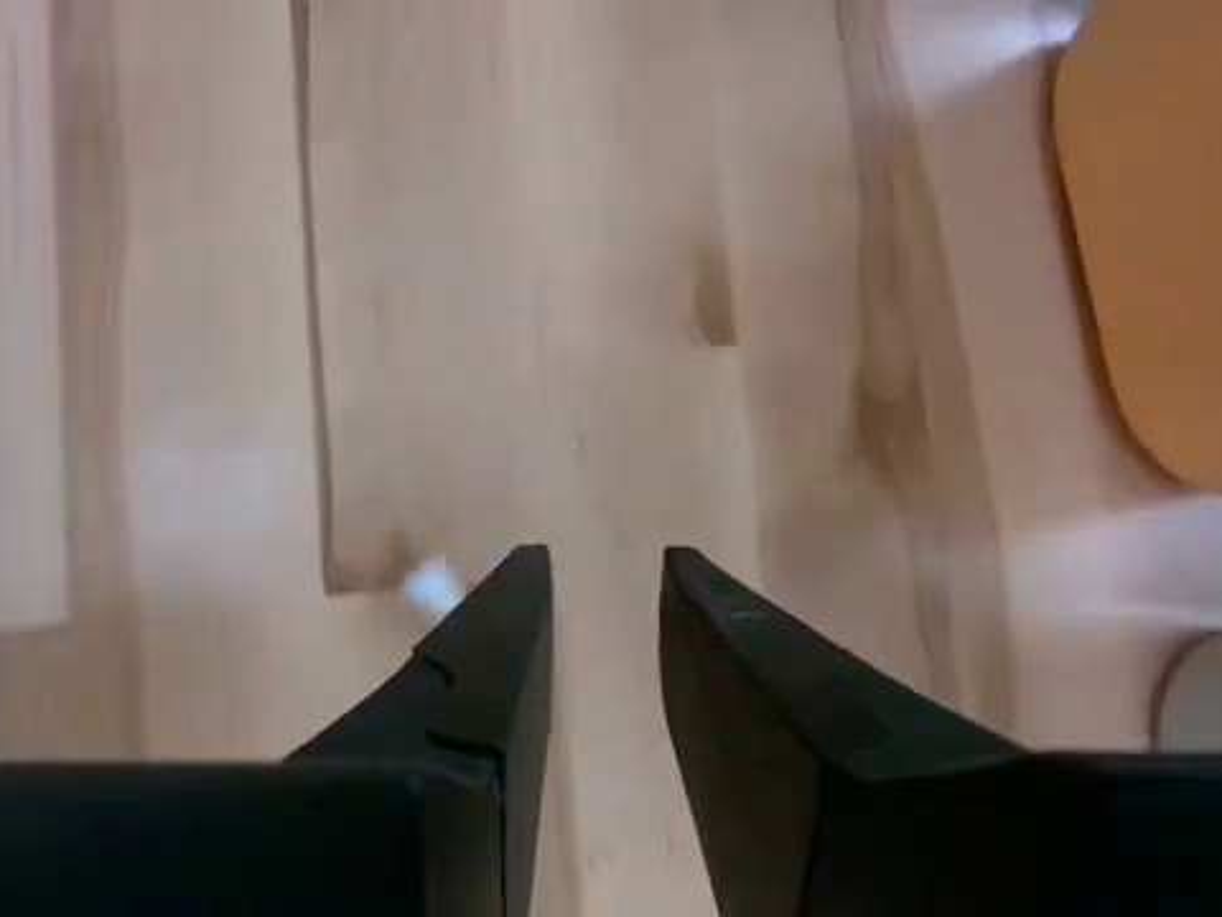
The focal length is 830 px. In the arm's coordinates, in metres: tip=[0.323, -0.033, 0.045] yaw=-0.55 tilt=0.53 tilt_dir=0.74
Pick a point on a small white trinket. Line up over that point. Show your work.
Small white trinket: at (426, 592)
Where the gripper would land: (548, 588)
Error right in the image ~ -0.024 m
Error up in the image ~ -0.002 m
Image right, in the arm's axes = (cos(yaw), sin(yaw)) = (cos(-0.55), sin(-0.55)) = (0.853, -0.523)
Image up, in the arm's axes = (-sin(yaw), cos(yaw)) = (0.523, 0.853)
Move = error right * image right + error up * image up = -0.024 * (0.853, -0.523) + (-0.002) * (0.523, 0.853) = (-0.022, 0.011) m
New position = tip + move = (0.323, -0.033) + (-0.022, 0.011) = (0.301, -0.022) m
Distance to move = sqrt((-0.022)**2 + 0.011**2) = 0.025 m
Lined up already (within 0.02 m)? 0.025 >= 0.02, so no
